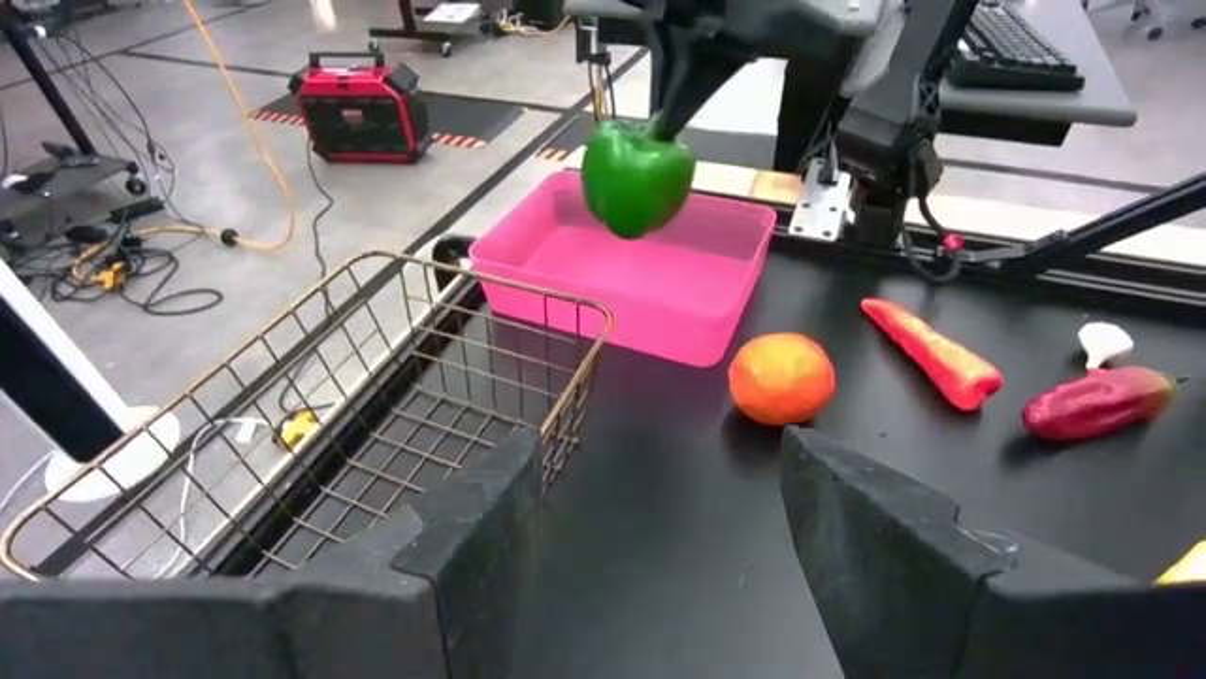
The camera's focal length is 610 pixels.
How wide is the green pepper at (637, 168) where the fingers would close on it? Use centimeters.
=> Around 7.6 cm, I'd say.
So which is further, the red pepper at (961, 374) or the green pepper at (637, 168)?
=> The red pepper.
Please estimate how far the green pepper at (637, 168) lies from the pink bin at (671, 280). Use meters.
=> About 0.235 m apart.
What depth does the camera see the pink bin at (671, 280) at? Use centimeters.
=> Approximately 62.9 cm.
